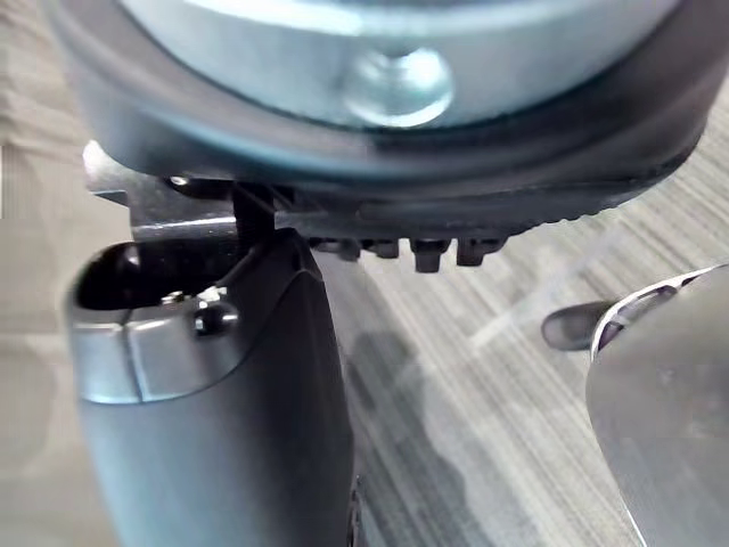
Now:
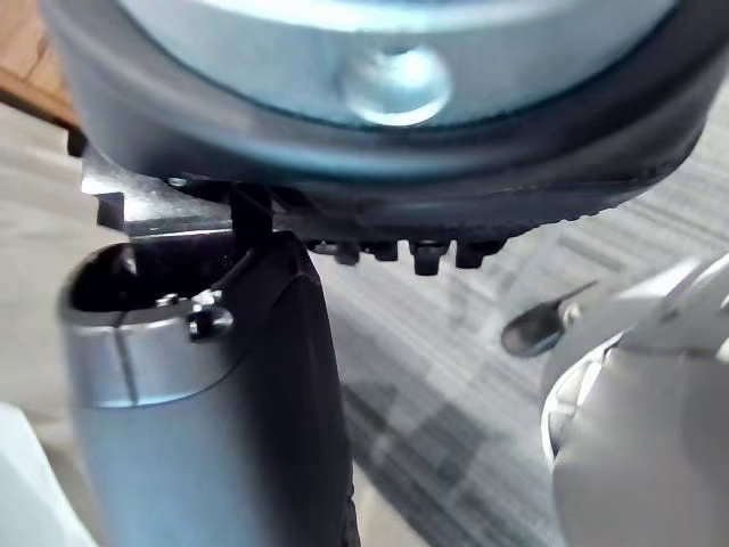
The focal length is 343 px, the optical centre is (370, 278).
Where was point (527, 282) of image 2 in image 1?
[506, 310]
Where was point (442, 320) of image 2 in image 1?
[418, 318]
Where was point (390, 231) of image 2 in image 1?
on the gripper
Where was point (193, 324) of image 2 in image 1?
on the gripper
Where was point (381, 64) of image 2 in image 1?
moved
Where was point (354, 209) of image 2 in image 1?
on the gripper
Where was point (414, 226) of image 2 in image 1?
on the gripper
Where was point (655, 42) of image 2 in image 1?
on the gripper
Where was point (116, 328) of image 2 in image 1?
on the gripper
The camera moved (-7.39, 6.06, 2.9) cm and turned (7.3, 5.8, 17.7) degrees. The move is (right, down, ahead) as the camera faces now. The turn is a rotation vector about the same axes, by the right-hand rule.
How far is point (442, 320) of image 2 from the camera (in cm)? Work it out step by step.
Match in image 1: (418, 318)
Lens distortion: small
With the camera's turn undone = (418, 318) rotated by (-7.3, -5.8, -17.7) degrees = (401, 350)
Disparity in x = 401 - 442 = -41 px
Pixels from centre = 401 - 370 = 31 px
Depth = (focal length * move right - pixels from centre * move ahead) / disparity = (343 * (-7.39) - 31 * 2.9) / (-41) = (-2534.77 - 89.9) / (-41) = -2624.67 / (-41) = 64.0 cm
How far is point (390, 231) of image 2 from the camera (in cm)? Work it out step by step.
Match in image 1: it moves with the camera, so can't triangulate
Estimated depth ≈ 7.9 cm
